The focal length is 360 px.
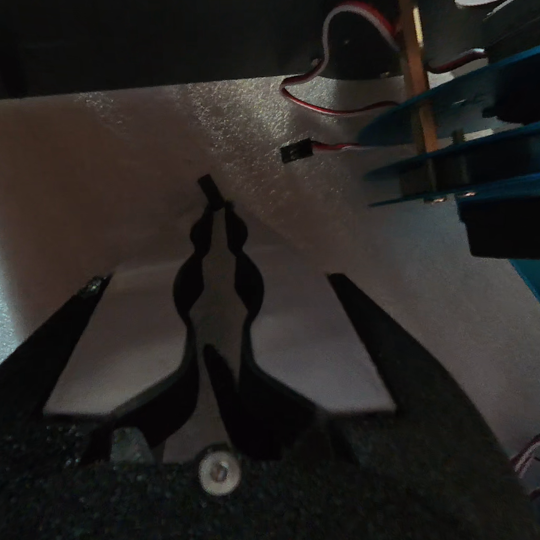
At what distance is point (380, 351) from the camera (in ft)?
0.261

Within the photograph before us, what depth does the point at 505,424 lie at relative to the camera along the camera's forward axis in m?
0.189

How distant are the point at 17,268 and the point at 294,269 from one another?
0.102 meters

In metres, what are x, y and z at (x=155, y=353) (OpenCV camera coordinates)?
(-0.024, 0.017, 0.073)

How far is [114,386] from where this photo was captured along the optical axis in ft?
0.217

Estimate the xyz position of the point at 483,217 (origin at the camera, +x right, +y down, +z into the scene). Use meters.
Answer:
(0.076, -0.020, 0.142)

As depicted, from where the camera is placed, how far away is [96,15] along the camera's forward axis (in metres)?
0.093

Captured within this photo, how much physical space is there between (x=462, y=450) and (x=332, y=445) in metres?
0.020

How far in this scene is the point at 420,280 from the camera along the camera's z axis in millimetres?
187

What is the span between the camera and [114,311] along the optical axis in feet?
0.266

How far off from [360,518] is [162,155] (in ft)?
0.458

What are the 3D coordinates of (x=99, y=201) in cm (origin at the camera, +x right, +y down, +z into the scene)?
(-7.0, -2.8, 13.6)

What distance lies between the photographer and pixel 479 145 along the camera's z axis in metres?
0.101

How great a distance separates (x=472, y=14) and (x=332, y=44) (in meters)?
0.056

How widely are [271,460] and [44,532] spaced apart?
10.9 cm

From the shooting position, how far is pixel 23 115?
0.423ft

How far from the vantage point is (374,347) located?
80 millimetres
